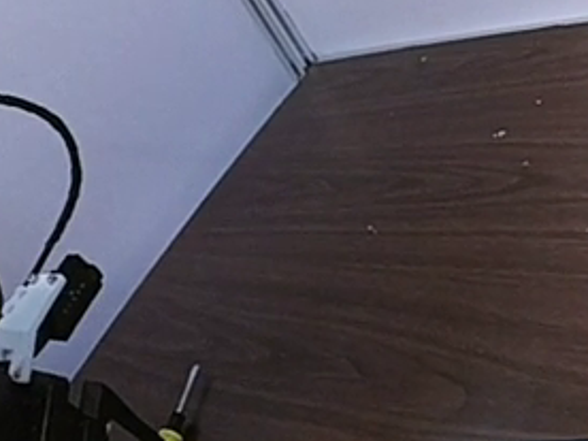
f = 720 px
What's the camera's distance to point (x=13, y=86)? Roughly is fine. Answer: About 73 centimeters.
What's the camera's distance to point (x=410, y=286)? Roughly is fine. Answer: About 54 centimeters.
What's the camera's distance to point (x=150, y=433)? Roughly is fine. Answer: About 45 centimeters.
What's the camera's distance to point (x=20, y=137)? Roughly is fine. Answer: About 74 centimeters.
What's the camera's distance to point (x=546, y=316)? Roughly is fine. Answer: About 44 centimeters.
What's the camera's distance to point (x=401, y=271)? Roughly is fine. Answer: About 56 centimeters.
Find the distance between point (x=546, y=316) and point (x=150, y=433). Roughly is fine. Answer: 27 centimeters
